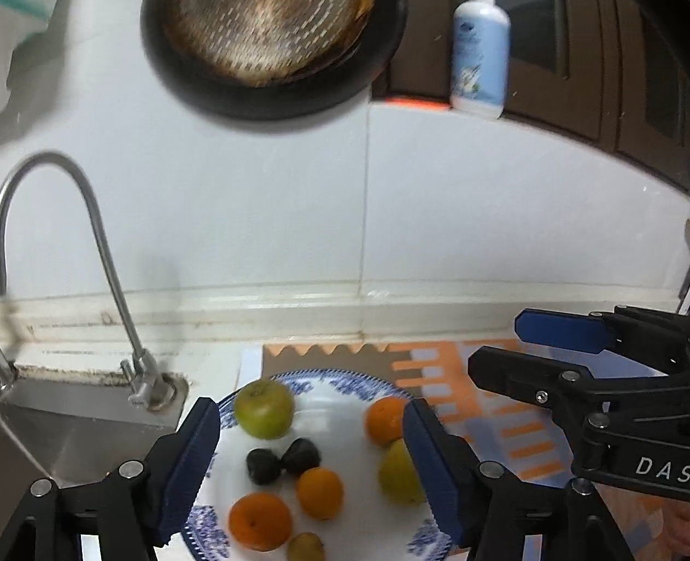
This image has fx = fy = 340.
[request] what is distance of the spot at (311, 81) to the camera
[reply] The distance from the camera to the spot at (311, 81) is 233 mm.
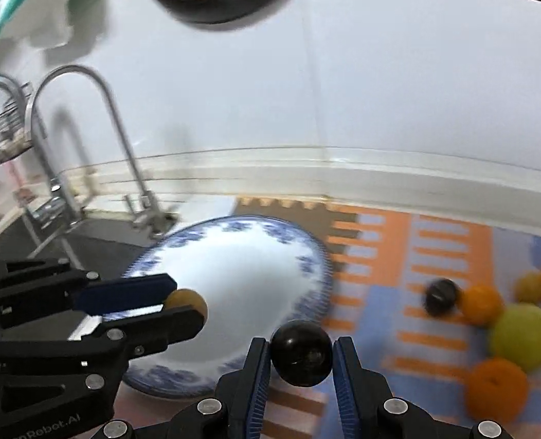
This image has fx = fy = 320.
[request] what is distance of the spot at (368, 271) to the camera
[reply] The distance from the camera to the spot at (368, 271) is 265 mm.
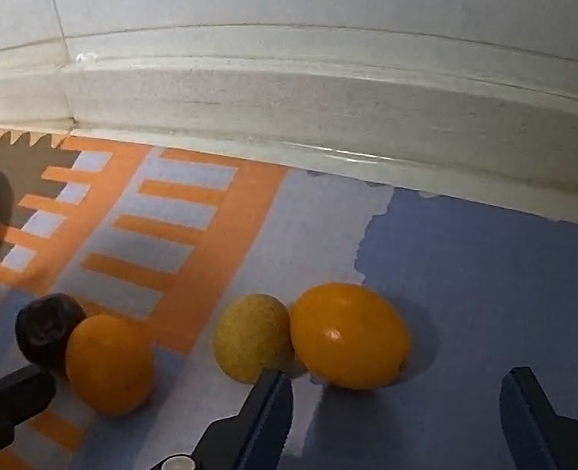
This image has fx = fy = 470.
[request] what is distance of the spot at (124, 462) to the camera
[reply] The distance from the camera to the spot at (124, 462) is 137 mm.
